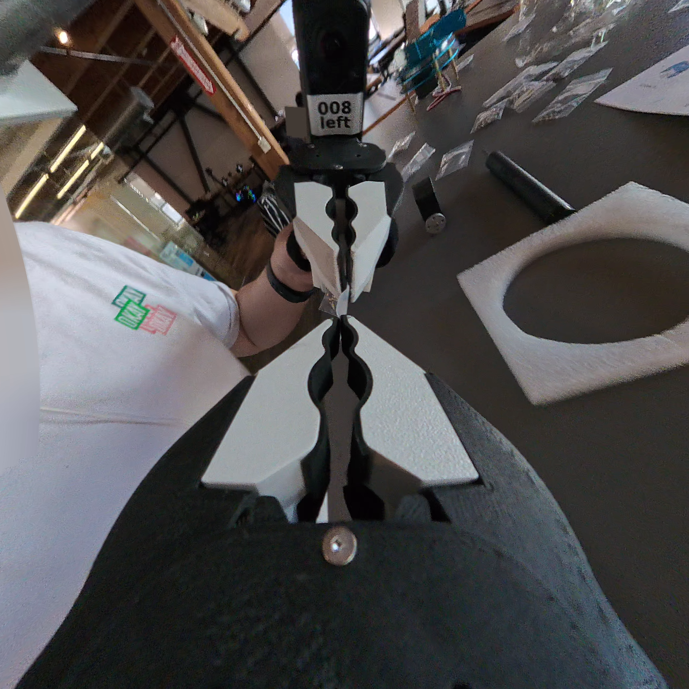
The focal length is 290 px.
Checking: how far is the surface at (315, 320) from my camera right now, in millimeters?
389 mm

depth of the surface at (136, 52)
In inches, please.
184.8 in

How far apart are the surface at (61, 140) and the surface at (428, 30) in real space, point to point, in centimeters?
464.0 cm

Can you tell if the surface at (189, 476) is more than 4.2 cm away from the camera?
yes

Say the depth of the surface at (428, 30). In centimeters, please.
49.7 cm

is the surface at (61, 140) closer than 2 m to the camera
no

